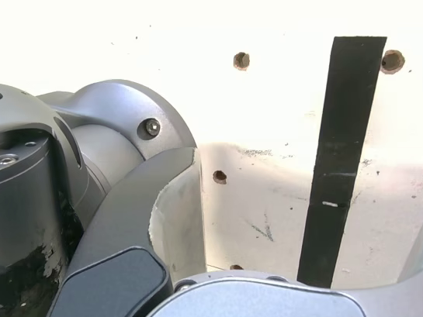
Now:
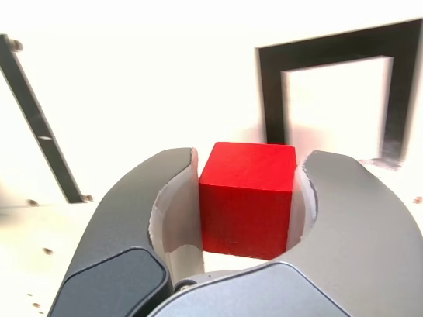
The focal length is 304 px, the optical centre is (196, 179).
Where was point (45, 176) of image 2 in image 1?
[287, 247]
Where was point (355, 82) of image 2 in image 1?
out of view
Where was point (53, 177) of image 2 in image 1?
[298, 253]
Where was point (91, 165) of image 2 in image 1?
[382, 262]
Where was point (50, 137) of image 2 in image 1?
[341, 205]
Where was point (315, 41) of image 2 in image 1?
out of view
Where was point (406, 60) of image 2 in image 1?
out of view
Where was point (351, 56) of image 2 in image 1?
out of view
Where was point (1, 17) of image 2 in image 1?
[399, 11]
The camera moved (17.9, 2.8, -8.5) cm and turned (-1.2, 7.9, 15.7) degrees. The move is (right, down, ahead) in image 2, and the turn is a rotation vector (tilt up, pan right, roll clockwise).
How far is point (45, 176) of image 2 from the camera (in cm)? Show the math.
Same point in image 1: (287, 247)
Lens distortion: small
With the camera's turn undone = (287, 247) rotated by (1.2, -7.9, -15.7) degrees = (257, 218)
Disparity in x = 257 - 45 = 212 px
Pixels from centre = 257 - 196 = 61 px
Depth = (focal length * move right - pixels from centre * move ahead) / disparity = (304 * 17.9 - 61 * (-8.5)) / 212 = (5441.6 - (-518.5)) / 212 = 5960.1 / 212 = 28.1 cm
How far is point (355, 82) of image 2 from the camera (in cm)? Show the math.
Same point in image 1: out of view, so can't triangulate
Estimated depth ~ 19.4 cm
